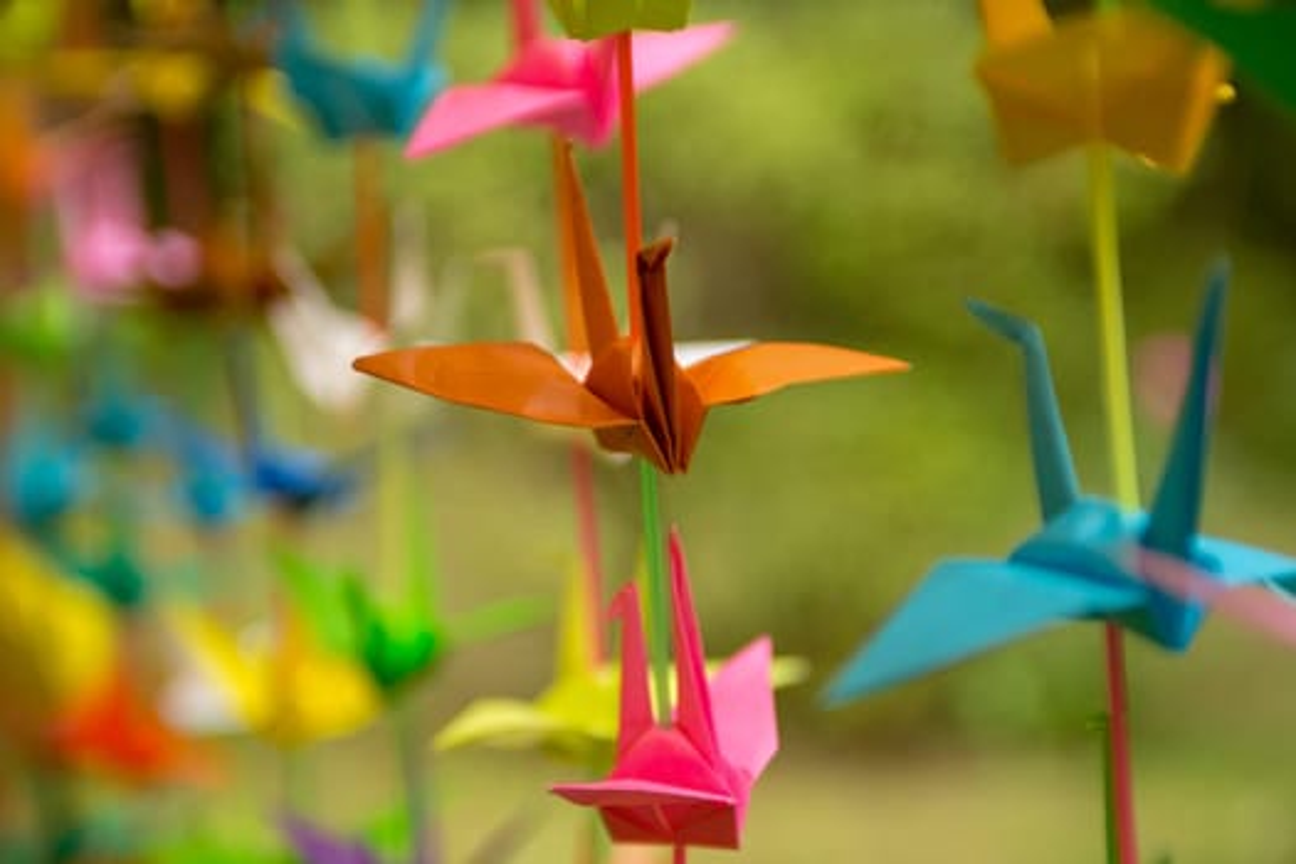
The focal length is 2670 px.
For this photo, is the folded paper located at [618, 366] or the yellow origami crane located at [569, 702] closer to the camera?

The folded paper.

how far apart the pink origami crane located at [689, 749] and the yellow origami crane located at [569, 702]

0.159 m.

How far away does the pink origami crane located at [689, 749] sit from the point where this was shot?

0.665 m.

longest dimension the folded paper located at [618, 366]

0.136 m.

